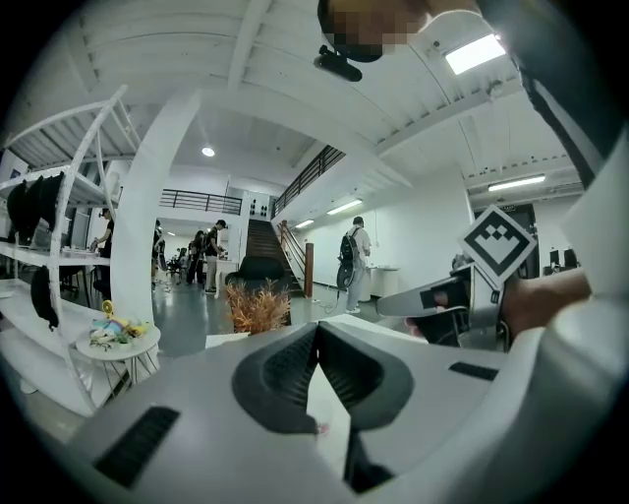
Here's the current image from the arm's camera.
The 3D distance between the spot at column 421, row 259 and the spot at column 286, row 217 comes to 431.9 centimeters.
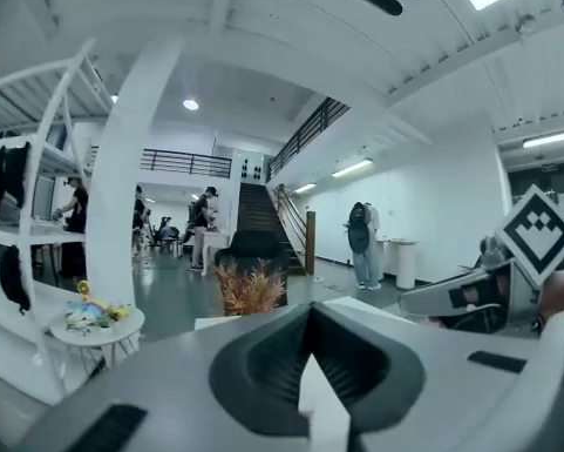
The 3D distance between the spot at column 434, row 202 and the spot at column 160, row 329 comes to 384.8 centimeters.
